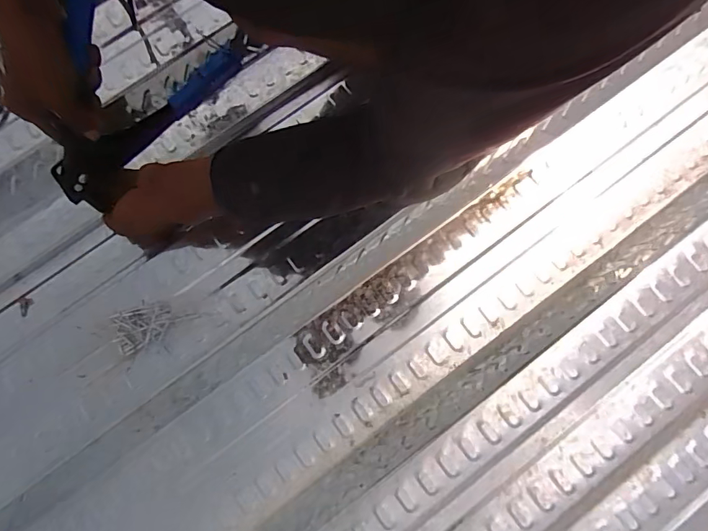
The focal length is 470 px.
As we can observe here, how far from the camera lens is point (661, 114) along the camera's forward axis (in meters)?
0.621

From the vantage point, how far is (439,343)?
1.783 ft

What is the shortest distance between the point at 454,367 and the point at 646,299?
213 millimetres

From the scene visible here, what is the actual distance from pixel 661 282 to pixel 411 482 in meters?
0.338

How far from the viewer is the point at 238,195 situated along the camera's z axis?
45.5 centimetres

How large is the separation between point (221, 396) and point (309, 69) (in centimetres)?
43.5

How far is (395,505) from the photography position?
0.459 meters

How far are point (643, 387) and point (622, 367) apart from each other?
0.027 meters

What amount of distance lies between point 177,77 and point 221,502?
51.0cm

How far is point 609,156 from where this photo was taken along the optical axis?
0.614 meters

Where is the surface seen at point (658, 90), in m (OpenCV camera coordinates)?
(0.394, -0.228, 0.628)

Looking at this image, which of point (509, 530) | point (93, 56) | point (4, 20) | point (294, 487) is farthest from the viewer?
point (294, 487)

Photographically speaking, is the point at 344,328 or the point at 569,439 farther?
the point at 344,328

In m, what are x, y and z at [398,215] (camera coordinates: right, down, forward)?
(0.050, -0.057, 0.536)

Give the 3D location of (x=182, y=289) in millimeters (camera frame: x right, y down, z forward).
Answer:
(-189, 27, 503)

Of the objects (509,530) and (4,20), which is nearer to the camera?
(4,20)

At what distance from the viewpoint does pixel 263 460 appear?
1.663 feet

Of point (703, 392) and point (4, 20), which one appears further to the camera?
point (703, 392)

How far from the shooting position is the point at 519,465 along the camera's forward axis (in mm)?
471

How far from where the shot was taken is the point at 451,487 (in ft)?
1.516

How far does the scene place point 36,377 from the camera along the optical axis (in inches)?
18.64

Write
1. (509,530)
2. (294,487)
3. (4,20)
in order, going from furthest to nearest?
(294,487), (509,530), (4,20)

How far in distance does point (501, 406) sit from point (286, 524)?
0.251 m
